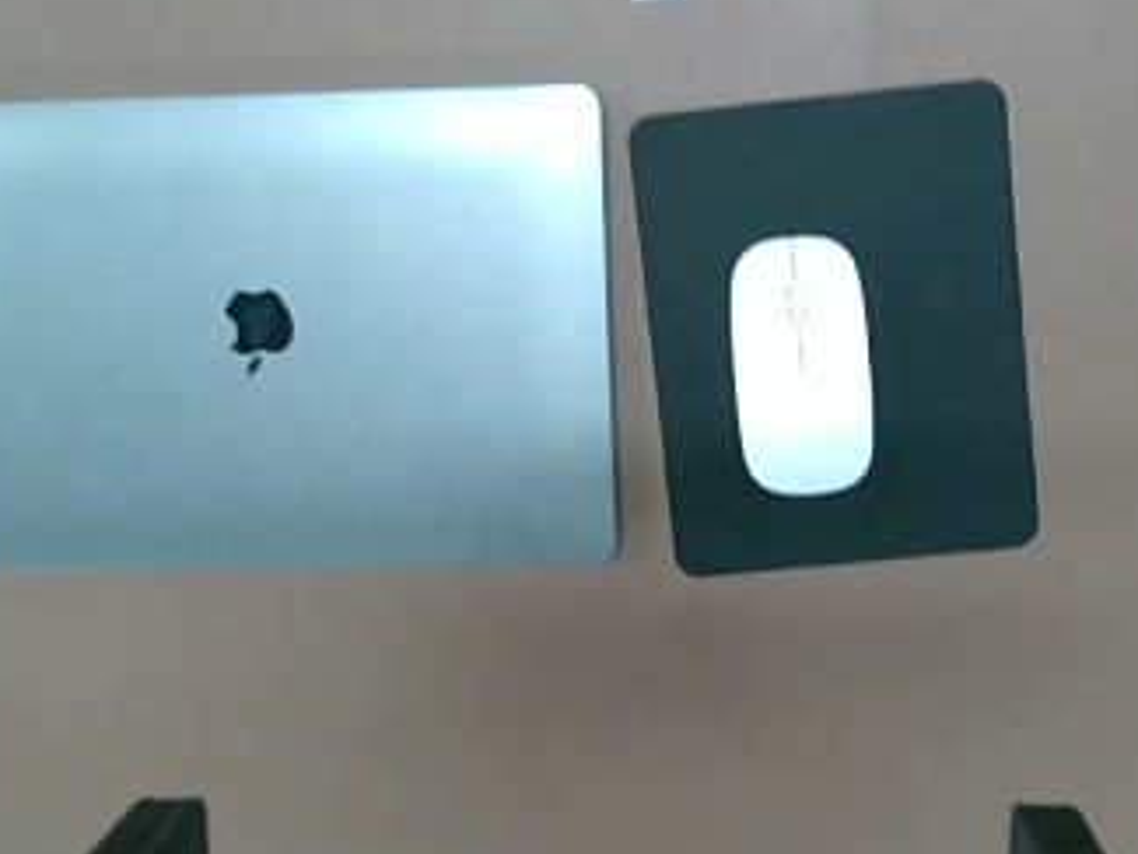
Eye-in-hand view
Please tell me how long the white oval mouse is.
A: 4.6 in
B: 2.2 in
A
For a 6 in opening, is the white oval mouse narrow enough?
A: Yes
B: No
A
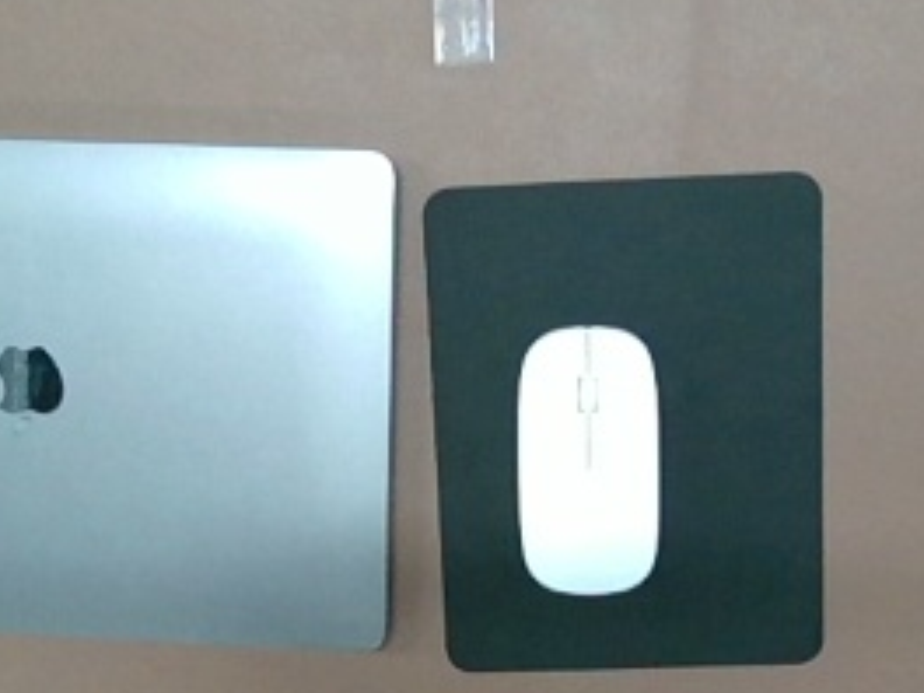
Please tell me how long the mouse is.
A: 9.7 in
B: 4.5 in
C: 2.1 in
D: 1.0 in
B
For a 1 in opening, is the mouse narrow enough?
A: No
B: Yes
A
